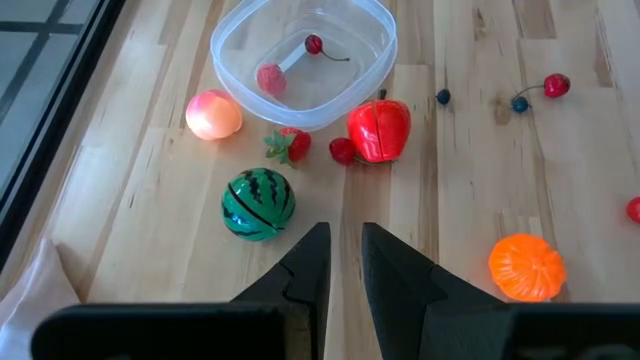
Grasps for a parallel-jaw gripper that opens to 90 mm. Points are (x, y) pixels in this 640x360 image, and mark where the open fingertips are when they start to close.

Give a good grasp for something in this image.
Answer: [[222, 240], [298, 177]]

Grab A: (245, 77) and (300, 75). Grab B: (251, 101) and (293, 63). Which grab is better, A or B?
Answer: A

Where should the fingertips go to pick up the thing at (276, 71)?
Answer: [[252, 79], [291, 74]]

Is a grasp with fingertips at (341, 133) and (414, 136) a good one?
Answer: Yes

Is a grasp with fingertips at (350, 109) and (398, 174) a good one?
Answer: Yes

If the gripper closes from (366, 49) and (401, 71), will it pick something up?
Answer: Yes

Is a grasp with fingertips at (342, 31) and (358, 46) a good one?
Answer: No

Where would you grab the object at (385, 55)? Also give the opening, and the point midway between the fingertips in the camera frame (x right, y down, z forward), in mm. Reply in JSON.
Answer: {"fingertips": [[367, 61], [386, 74]], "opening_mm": 27, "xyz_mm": [59, -126, 354]}

